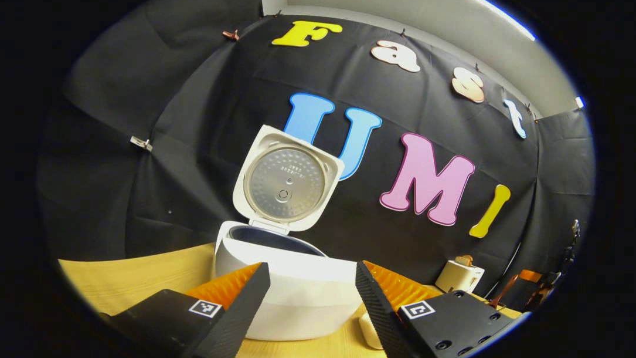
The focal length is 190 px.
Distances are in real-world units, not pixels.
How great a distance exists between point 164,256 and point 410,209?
751mm

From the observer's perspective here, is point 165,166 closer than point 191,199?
Yes

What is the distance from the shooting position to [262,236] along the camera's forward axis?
417 mm

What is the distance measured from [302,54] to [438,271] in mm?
1268

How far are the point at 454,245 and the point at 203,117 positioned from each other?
122.3 cm

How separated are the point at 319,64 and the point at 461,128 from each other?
668 millimetres

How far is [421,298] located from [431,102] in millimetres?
800

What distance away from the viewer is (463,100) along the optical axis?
23.32 inches

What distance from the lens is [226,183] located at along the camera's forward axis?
0.644 metres

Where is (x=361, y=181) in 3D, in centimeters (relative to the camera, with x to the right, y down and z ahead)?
(14.7, 0.8, 62.0)

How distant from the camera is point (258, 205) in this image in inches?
17.07

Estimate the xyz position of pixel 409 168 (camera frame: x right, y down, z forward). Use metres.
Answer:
(0.319, -0.044, 0.599)

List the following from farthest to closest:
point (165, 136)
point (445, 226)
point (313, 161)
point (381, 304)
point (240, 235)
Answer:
point (445, 226)
point (165, 136)
point (313, 161)
point (240, 235)
point (381, 304)

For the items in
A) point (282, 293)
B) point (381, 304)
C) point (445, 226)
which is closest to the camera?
point (381, 304)

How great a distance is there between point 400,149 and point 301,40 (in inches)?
28.98

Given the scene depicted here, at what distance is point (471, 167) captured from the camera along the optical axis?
22.39 inches

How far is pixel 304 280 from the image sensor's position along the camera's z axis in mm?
153

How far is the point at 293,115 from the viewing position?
63.6 centimetres

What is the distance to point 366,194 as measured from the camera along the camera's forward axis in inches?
24.45

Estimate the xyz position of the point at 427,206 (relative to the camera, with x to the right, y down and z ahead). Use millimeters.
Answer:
(402, 112, 596)

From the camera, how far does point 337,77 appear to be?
645mm

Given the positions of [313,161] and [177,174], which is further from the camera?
[177,174]

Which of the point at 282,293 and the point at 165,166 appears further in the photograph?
the point at 165,166
